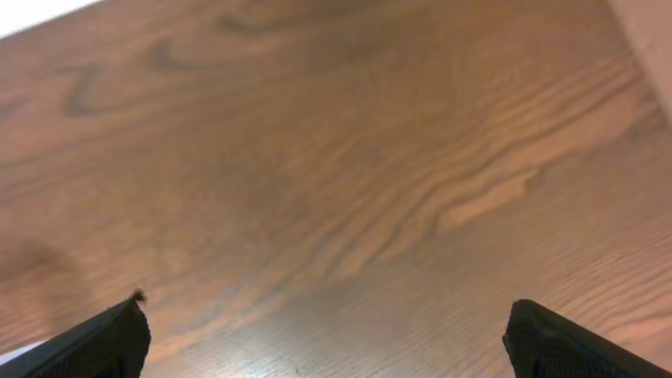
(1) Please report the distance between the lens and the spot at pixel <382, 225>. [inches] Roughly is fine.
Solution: 15 inches
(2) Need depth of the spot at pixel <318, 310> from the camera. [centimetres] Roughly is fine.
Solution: 36 centimetres
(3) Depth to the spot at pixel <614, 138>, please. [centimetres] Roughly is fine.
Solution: 39 centimetres
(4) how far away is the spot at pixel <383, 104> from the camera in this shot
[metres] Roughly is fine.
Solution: 0.38 metres
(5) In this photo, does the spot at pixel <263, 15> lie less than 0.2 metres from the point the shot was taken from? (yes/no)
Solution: no
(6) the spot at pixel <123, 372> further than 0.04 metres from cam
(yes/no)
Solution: yes
